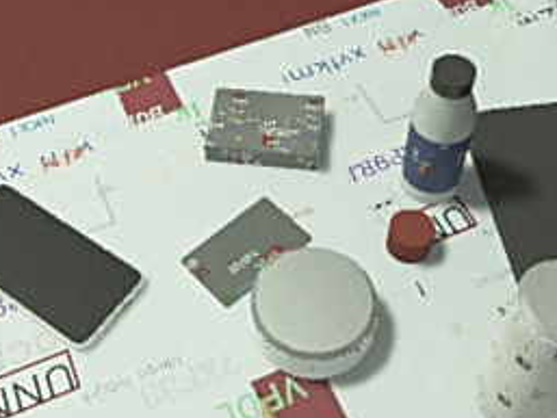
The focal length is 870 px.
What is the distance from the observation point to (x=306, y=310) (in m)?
0.58

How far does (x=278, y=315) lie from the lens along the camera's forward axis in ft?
1.89

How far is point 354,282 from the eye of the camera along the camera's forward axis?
58.9 cm

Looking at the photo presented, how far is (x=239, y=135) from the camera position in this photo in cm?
68.0

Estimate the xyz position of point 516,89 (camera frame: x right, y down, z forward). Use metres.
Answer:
(0.201, -0.101, 0.735)

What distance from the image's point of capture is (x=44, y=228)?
25.36 inches

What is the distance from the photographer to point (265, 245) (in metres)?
0.65

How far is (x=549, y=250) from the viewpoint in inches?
24.97

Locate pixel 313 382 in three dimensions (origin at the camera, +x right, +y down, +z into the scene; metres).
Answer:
(0.022, 0.114, 0.587)

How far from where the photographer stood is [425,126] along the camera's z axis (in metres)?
0.60

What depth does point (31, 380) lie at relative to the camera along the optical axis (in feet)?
1.92
